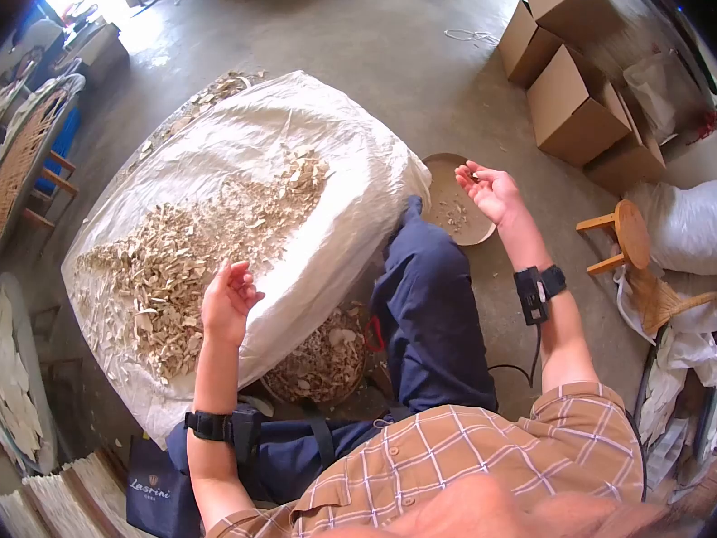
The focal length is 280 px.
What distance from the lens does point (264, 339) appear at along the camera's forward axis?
1.452ft

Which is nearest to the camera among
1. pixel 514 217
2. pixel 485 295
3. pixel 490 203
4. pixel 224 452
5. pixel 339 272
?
pixel 224 452

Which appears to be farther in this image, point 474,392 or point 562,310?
point 474,392

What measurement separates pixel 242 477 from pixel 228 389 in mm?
123

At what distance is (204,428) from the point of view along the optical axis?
260 mm

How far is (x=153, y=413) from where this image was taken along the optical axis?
1.334ft

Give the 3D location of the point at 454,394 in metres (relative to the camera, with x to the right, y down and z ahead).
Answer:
(0.148, 0.190, 0.376)

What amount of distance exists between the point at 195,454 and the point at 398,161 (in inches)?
22.35

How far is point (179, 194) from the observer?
48.8cm

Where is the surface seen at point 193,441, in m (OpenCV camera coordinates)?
(-0.207, 0.213, 0.253)

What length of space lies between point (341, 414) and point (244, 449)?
1.557 feet

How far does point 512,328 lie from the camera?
30.75 inches

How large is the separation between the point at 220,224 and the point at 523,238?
0.51 m

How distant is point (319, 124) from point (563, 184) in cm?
96.9

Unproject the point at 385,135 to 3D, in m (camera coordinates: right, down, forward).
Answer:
(0.052, -0.263, 0.500)

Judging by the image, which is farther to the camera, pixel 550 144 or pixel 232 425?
pixel 550 144

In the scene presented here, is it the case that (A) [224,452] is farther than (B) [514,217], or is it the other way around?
(B) [514,217]

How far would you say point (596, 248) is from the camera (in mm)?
840

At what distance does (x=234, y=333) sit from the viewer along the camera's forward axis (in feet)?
1.06

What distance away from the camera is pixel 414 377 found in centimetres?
41.1

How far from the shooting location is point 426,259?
0.35 m

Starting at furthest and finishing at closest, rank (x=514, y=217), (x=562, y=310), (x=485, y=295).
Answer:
(x=485, y=295), (x=514, y=217), (x=562, y=310)

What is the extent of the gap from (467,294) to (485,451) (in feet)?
0.67
